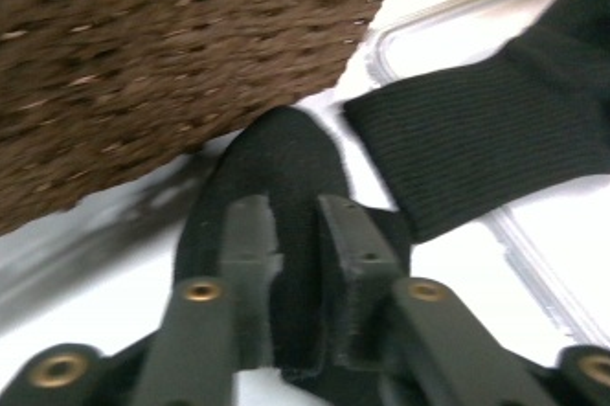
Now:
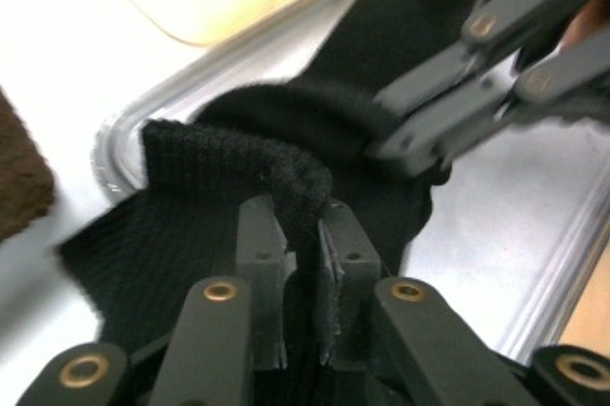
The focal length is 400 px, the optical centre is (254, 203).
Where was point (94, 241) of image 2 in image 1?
[379, 103]
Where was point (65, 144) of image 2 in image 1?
hidden
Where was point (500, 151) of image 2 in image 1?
out of view
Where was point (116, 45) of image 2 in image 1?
out of view
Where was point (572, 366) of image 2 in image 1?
on the gripper
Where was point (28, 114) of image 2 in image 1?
hidden
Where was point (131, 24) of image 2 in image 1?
out of view
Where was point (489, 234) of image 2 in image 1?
out of view
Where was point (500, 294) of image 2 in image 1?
out of view
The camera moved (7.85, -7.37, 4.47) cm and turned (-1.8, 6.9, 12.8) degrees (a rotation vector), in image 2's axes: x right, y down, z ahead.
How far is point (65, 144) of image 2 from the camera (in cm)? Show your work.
In image 1: hidden, so can't triangulate
Depth by eye ≈ 16.3 cm
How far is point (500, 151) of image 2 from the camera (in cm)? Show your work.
In image 1: out of view, so can't triangulate
Depth by eye ≈ 21.4 cm
